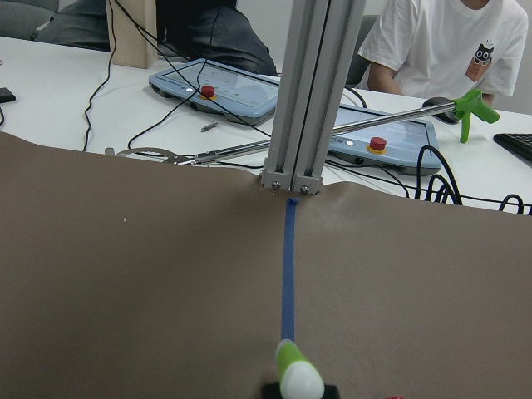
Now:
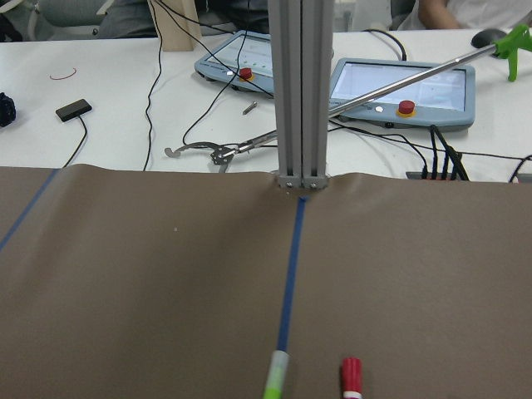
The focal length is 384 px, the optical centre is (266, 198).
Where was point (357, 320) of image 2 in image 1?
out of view
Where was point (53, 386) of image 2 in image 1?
out of view
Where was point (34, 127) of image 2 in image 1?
out of view
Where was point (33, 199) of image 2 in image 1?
out of view
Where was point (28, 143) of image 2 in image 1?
out of view
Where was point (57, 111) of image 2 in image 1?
out of view
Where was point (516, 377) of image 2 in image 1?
out of view
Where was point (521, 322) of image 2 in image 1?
out of view
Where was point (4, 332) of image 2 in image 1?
out of view
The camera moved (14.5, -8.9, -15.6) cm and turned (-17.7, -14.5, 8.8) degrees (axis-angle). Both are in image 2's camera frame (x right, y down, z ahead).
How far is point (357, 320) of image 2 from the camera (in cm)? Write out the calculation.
Same point in image 1: out of view, so can't triangulate
Depth ~ 39.9 cm
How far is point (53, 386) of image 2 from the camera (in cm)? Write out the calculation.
Same point in image 1: out of view, so can't triangulate
Depth ~ 40.6 cm
